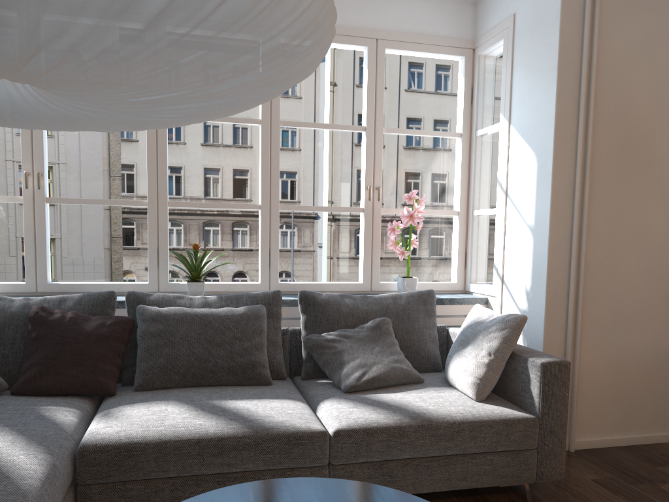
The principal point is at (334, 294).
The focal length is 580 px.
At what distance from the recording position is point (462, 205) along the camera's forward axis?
13.2ft

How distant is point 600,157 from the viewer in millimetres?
3163

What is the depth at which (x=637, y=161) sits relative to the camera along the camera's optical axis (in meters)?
3.22

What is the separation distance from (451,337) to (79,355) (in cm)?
202

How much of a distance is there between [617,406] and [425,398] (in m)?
1.38

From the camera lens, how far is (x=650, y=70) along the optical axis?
3187 millimetres

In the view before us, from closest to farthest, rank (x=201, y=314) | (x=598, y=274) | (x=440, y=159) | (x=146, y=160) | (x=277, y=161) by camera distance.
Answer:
(x=201, y=314)
(x=598, y=274)
(x=277, y=161)
(x=440, y=159)
(x=146, y=160)

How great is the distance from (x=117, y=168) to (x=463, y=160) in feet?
186

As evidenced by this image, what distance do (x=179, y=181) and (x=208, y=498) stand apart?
58366mm

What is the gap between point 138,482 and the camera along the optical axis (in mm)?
2169

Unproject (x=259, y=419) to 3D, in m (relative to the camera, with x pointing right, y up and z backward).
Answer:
(-0.31, -0.51, -2.38)

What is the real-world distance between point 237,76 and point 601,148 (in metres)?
2.62

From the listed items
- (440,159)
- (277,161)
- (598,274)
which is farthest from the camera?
(440,159)

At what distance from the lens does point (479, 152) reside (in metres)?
16.7

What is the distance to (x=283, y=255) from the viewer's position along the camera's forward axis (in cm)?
5687

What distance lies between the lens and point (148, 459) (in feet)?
7.06

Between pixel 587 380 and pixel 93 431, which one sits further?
pixel 587 380

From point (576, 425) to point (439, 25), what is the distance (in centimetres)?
269

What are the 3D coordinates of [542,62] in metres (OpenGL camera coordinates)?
(1.15, 1.28, -3.18)

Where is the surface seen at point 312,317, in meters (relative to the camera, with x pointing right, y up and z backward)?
(-0.12, -0.13, -3.17)

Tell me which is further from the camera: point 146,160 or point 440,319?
point 146,160

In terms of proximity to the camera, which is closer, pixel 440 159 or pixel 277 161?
pixel 277 161

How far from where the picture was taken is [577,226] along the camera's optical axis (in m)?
3.13
